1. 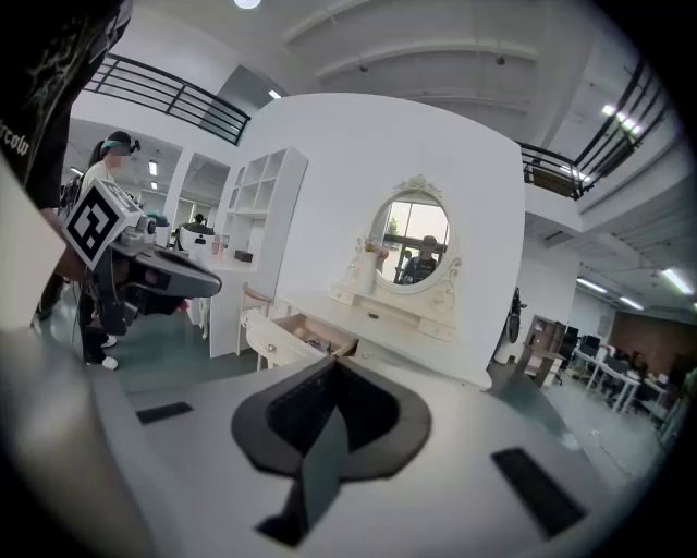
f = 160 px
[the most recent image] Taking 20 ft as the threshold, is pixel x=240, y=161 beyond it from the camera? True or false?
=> False.
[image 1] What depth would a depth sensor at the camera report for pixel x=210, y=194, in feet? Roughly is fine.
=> ~9 ft.
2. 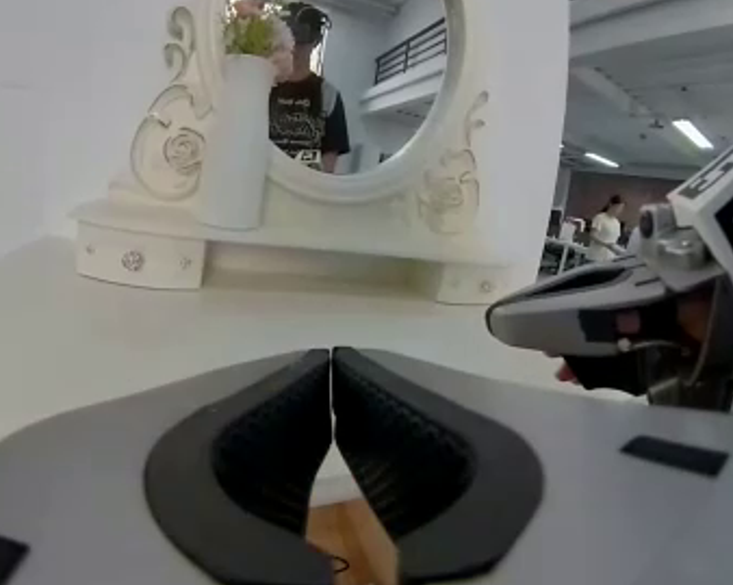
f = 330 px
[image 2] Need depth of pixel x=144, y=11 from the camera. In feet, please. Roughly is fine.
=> ~1 ft.
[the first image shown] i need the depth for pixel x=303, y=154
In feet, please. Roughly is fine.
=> ~5 ft.
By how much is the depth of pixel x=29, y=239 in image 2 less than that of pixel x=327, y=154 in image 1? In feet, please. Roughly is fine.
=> 3 ft.
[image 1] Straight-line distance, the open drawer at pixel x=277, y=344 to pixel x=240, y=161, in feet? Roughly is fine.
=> ~10 ft.
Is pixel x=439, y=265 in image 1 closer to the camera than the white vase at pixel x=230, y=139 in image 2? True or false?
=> False.
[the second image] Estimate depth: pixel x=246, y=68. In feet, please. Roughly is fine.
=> ~1 ft.
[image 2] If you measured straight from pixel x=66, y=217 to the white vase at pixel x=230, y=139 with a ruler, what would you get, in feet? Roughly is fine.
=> ~1 ft.
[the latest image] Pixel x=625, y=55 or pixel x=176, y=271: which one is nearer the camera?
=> Pixel x=176, y=271.
